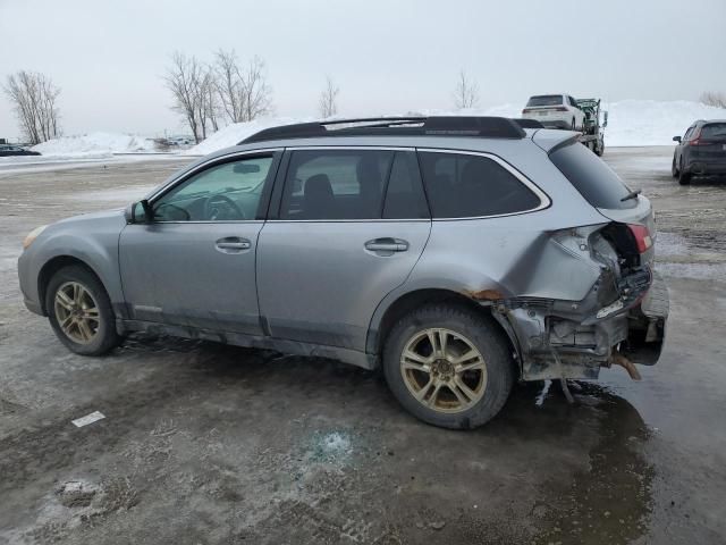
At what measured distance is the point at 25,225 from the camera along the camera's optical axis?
11.7 m

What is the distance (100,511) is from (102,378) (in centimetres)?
170

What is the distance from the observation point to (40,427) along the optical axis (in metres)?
3.64

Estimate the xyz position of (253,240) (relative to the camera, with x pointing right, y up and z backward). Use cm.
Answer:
(-71, 21, -387)

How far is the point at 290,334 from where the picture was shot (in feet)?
12.7

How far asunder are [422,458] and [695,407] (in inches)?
71.3

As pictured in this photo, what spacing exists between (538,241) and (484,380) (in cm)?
83

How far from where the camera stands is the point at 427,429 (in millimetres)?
3518

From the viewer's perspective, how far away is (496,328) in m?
3.33

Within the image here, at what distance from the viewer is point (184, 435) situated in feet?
11.5

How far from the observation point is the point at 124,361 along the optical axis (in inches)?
183

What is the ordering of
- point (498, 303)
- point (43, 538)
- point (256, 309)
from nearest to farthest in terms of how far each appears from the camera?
point (43, 538)
point (498, 303)
point (256, 309)

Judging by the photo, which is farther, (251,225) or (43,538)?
(251,225)

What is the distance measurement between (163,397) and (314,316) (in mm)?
1205

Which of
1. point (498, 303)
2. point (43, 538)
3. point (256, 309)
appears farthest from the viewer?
point (256, 309)

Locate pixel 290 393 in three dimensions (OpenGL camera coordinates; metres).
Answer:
(-0.49, -0.81, -4.04)

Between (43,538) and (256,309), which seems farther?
(256,309)

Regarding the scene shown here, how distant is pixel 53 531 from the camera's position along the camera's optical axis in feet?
8.79

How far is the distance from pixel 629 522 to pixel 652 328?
1.17 m

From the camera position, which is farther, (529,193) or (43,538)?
(529,193)

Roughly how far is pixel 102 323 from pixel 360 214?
2334 mm

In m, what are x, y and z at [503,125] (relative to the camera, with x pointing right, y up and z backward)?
(0.81, 0.85, -3.46)

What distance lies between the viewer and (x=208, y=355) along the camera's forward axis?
4715 mm
